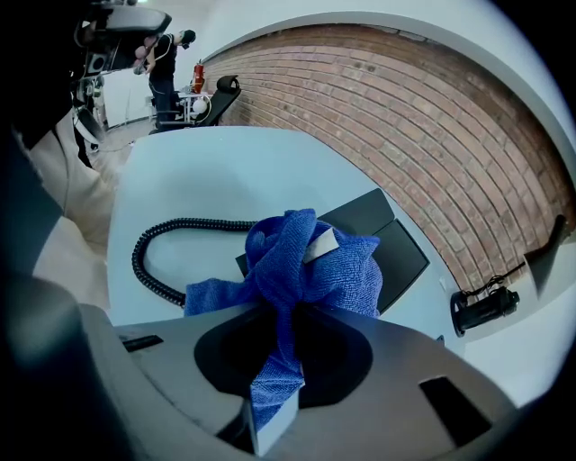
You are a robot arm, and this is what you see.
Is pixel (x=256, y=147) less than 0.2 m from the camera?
no
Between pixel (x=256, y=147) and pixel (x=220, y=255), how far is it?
Somewhere around 0.36 m.
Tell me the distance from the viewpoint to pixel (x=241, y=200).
It's 0.23 m away.
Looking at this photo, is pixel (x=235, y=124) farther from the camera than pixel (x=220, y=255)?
yes
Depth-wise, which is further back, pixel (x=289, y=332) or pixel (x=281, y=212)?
Pixel (x=281, y=212) is further.
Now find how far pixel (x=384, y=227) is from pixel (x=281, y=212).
Roughly 0.16 m in a straight line.
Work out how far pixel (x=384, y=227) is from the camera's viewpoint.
About 0.13 m.
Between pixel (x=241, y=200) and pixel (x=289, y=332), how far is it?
Estimated: 0.21 m.
